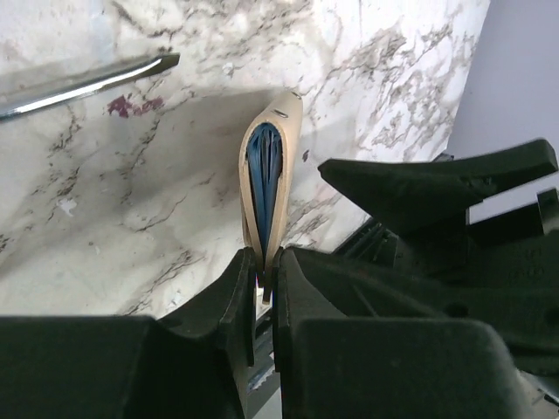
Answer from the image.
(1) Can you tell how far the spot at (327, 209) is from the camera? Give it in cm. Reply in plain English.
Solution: From the lens, the spot at (327, 209) is about 33.6 cm away.
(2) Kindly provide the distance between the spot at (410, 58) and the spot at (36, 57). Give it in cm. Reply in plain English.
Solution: distance from the spot at (410, 58) to the spot at (36, 57) is roughly 34.1 cm
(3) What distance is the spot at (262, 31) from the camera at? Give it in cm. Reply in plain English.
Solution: The distance from the camera to the spot at (262, 31) is 18.6 cm.
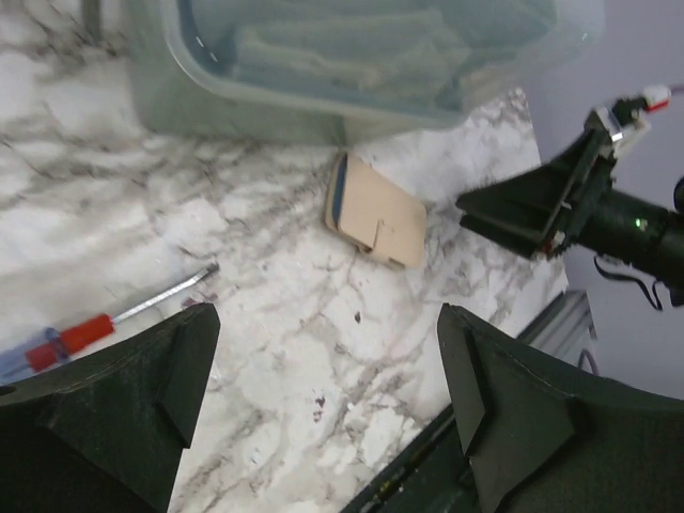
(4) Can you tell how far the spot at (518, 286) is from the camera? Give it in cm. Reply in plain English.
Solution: From the lens, the spot at (518, 286) is about 57.6 cm away.
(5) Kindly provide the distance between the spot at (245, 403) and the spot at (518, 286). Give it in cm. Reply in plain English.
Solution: distance from the spot at (245, 403) to the spot at (518, 286) is roughly 42.2 cm
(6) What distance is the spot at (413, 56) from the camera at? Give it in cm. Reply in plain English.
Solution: The distance from the camera to the spot at (413, 56) is 21.4 cm.
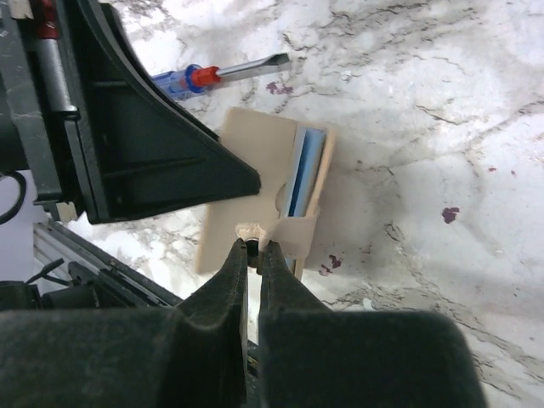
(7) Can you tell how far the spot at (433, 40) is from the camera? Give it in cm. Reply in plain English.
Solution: From the lens, the spot at (433, 40) is about 17.8 cm away.
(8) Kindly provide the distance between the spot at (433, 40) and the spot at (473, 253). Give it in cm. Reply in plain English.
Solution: distance from the spot at (433, 40) to the spot at (473, 253) is roughly 11.6 cm
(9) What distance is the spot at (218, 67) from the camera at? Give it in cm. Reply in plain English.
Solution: The distance from the camera to the spot at (218, 67) is 28.4 cm.
